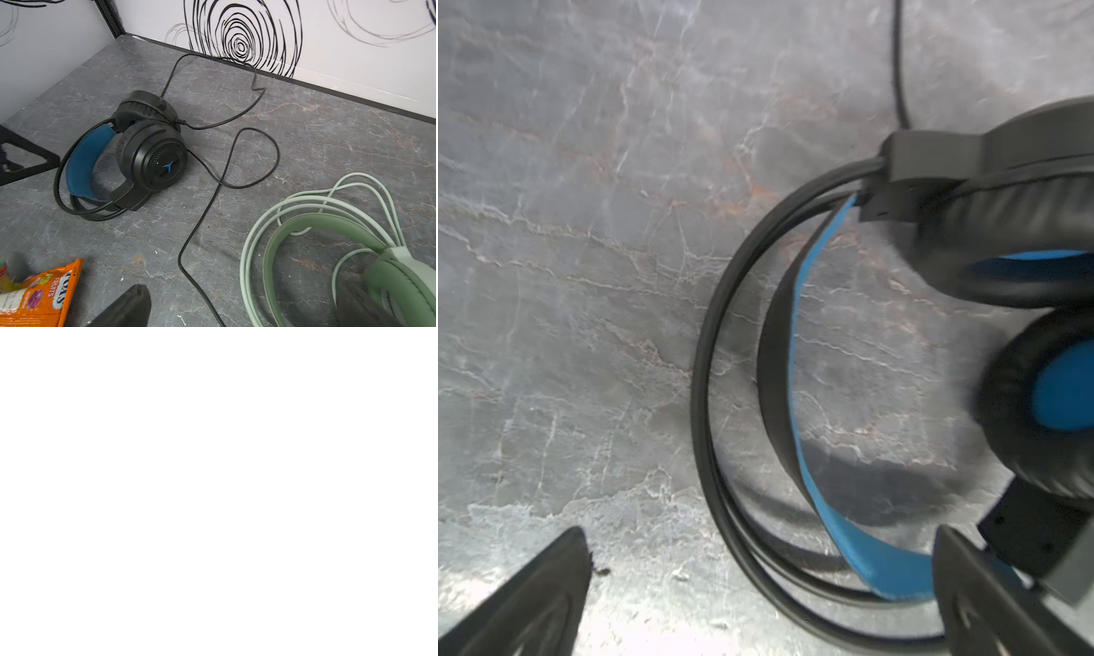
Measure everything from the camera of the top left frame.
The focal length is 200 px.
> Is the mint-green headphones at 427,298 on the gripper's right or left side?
Should be right.
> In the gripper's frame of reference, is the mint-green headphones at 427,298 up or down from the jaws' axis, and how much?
Offset is 71 millimeters down.
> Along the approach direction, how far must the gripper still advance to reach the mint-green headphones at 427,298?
44 millimeters forward.
